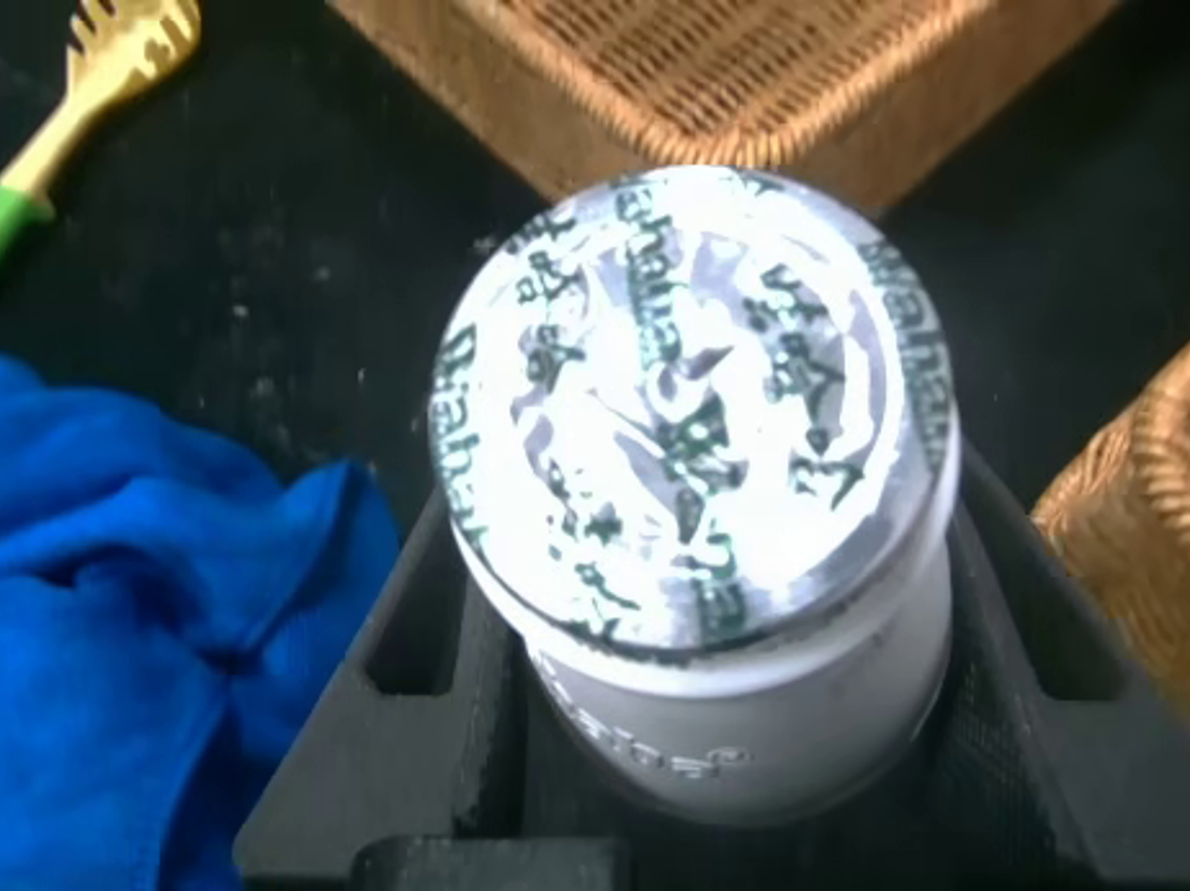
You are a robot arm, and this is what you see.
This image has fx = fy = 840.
How far should the jaws open to grab the foil cap?
Answer:
About 0.041 m across.
